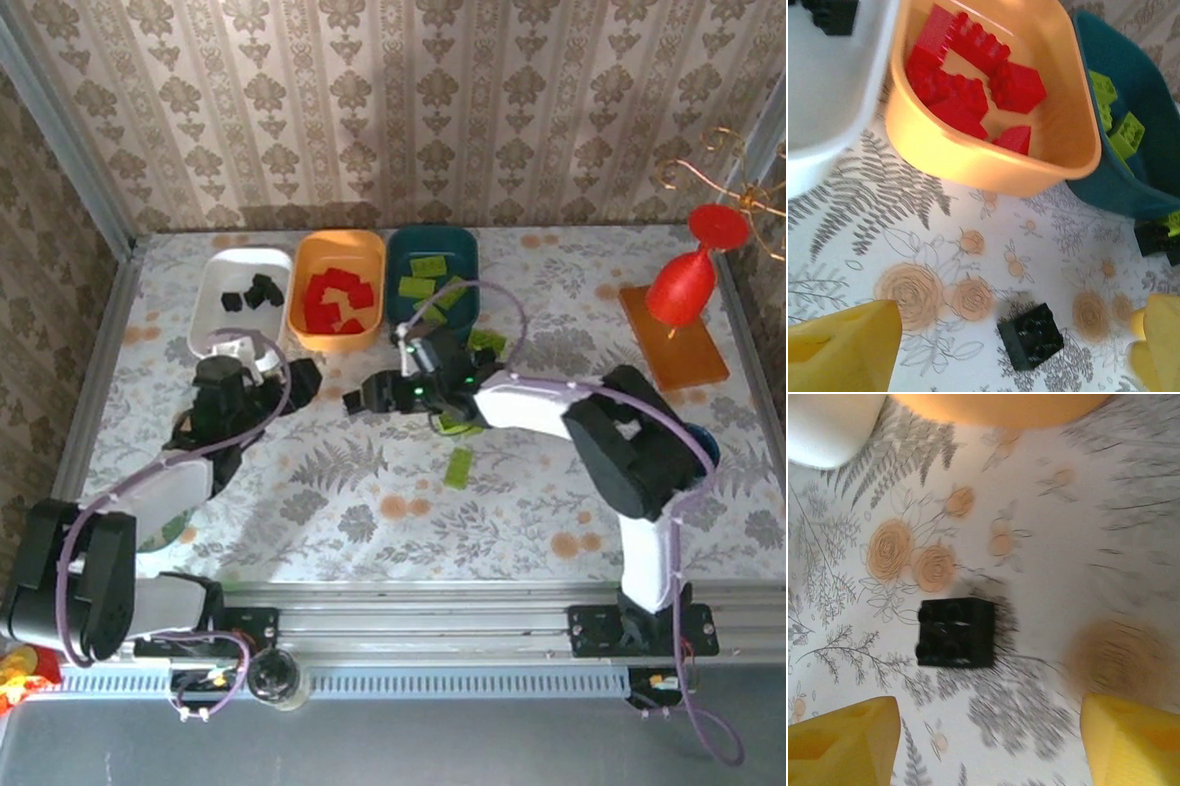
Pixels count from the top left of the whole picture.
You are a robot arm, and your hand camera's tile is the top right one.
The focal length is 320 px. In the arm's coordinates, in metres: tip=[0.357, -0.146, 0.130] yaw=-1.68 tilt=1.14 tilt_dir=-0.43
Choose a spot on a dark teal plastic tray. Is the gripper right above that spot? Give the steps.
Dark teal plastic tray: at (1160, 171)
Going straight down, the gripper lands at: (906, 357)
Error right in the image ≈ 0.256 m
Error up in the image ≈ 0.212 m
Image right, in the arm's axes = (cos(yaw), sin(yaw)) = (cos(-1.68), sin(-1.68)) = (-0.109, -0.994)
Image up, in the arm's axes = (-sin(yaw), cos(yaw)) = (0.994, -0.109)
Move = error right · image right + error up · image up = 0.256 · (-0.109, -0.994) + 0.212 · (0.994, -0.109) = (0.183, -0.278) m
Target = tip + move = (0.357, -0.146) + (0.183, -0.278) = (0.540, -0.424) m
Distance to move = √(0.183² + (-0.278)²) = 0.333 m
Lined up (within 0.02 m)? 0.333 ≥ 0.02, so no
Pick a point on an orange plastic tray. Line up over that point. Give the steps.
Orange plastic tray: at (998, 167)
Going straight down, the gripper lands at: (906, 357)
Error right in the image ≈ 0.024 m
Error up in the image ≈ 0.104 m
Image right, in the arm's axes = (cos(yaw), sin(yaw)) = (cos(-1.68), sin(-1.68)) = (-0.109, -0.994)
Image up, in the arm's axes = (-sin(yaw), cos(yaw)) = (0.994, -0.109)
Move = error right · image right + error up · image up = 0.024 · (-0.109, -0.994) + 0.104 · (0.994, -0.109) = (0.101, -0.035) m
Target = tip + move = (0.357, -0.146) + (0.101, -0.035) = (0.458, -0.181) m
Distance to move = √(0.101² + (-0.035)²) = 0.107 m
Already lined up (within 0.02 m)? 0.107 ≥ 0.02, so no
